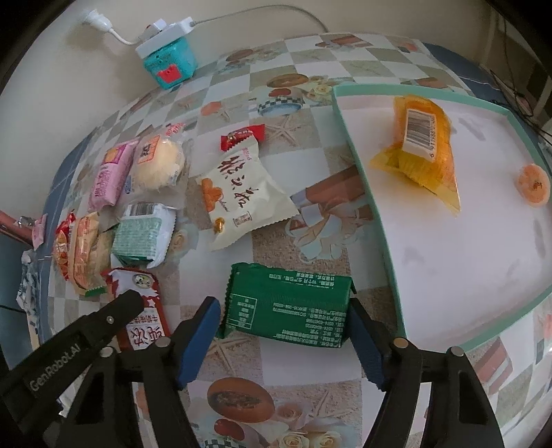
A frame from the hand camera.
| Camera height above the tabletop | 14.2 centimeters |
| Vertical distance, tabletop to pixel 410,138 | 4.4 centimeters |
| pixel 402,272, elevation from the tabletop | 0.0 centimeters |
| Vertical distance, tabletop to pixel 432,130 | 4.6 centimeters |
